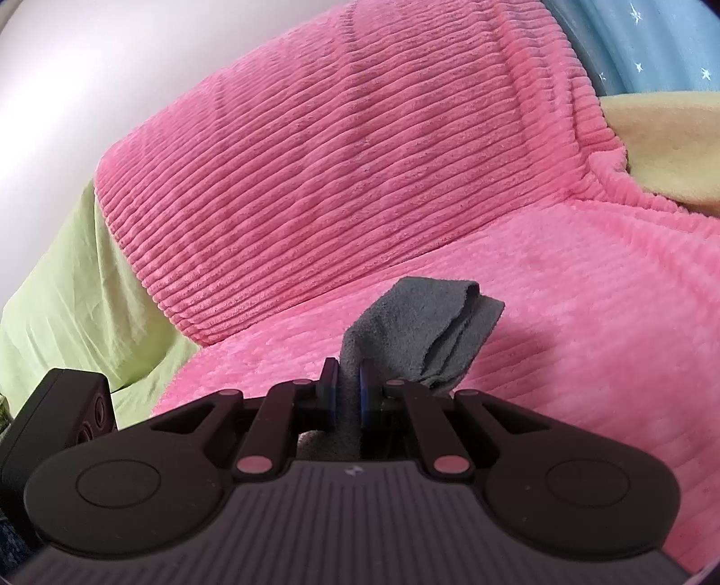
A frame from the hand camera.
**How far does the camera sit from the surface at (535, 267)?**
The depth is 33.6 centimetres.

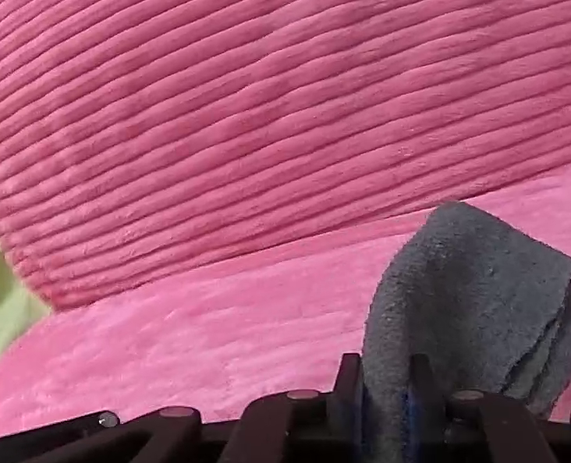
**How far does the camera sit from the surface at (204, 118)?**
The depth is 49.6 centimetres.

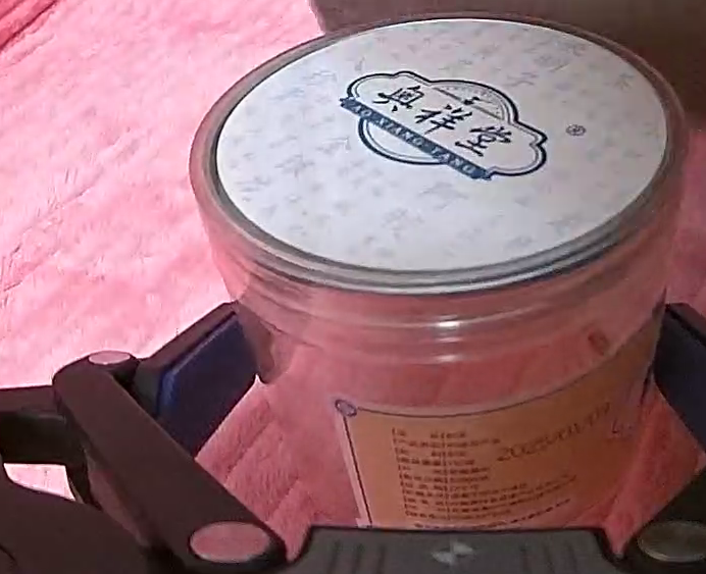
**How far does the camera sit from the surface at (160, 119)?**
The depth is 32.7 centimetres.

